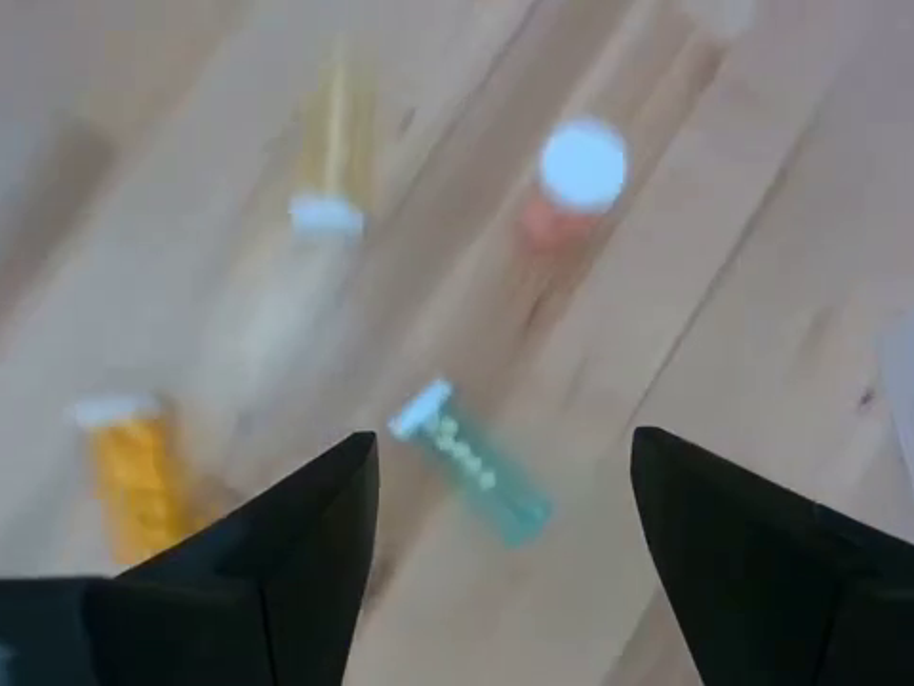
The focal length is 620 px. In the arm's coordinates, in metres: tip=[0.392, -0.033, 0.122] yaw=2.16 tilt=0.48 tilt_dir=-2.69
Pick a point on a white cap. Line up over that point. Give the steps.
White cap: pixel (585, 145)
Where the gripper would land: (450, 443)
Offset right in the picture ≈ 0.037 m
Offset up in the picture ≈ 0.090 m
Picture right, in the arm's axes = (cos(yaw), sin(yaw)) = (cos(2.16), sin(2.16)) = (-0.556, 0.831)
Picture up, in the arm's axes = (-sin(yaw), cos(yaw)) = (-0.831, -0.556)
Move = offset right × picture right + offset up × picture up = 0.037 × (-0.556, 0.831) + 0.090 × (-0.831, -0.556) = (-0.095, -0.019) m
Goal = tip + move = (0.392, -0.033) + (-0.095, -0.019) = (0.297, -0.052) m
Length of the move = √((-0.095)² + (-0.019)²) = 0.097 m
Lined up before the move (within 0.02 m)? 0.097 ≥ 0.02, so no
